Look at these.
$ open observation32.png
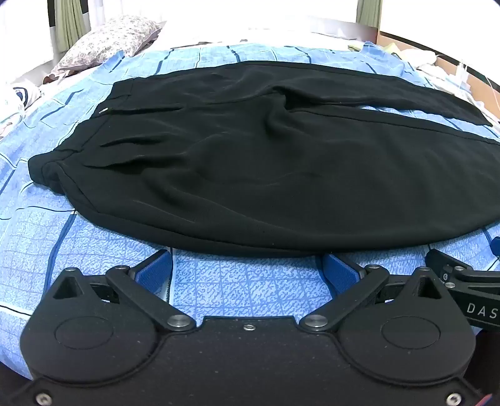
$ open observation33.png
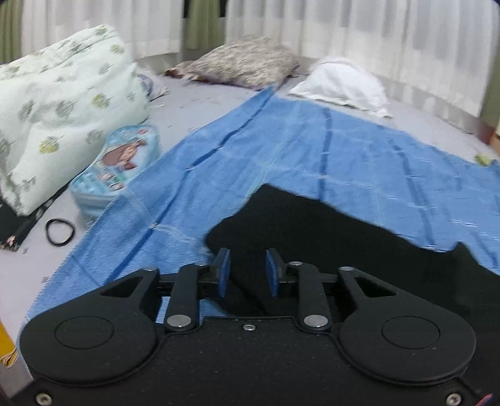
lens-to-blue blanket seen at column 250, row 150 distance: 45.9 centimetres.
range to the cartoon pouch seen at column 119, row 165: 31.1 centimetres.
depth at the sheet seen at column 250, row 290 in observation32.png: 13.6 centimetres.
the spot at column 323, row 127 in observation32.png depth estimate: 25.5 centimetres.
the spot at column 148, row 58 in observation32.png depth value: 61.5 centimetres.
